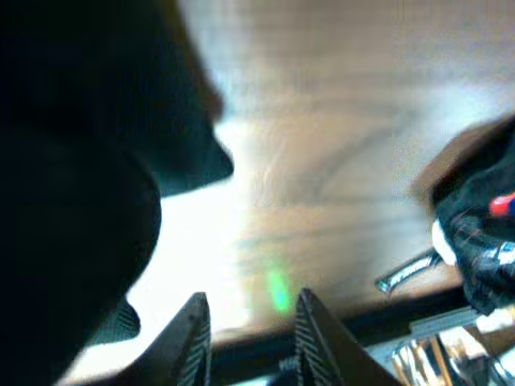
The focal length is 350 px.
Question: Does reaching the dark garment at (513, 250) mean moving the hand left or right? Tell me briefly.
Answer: The dark garment at (513, 250) lies to the gripper's right.

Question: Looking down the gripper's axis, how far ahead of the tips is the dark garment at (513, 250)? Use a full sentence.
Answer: Looking down the gripper's axis, the fingertips are behind the dark garment at (513, 250) by 11.6 centimetres.

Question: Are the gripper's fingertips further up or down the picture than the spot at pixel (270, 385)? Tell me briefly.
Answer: The gripper's fingertips are further up in the picture.

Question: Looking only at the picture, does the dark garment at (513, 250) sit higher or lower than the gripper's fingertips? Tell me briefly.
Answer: In the picture, the dark garment at (513, 250) appears higher than the gripper's fingertips.

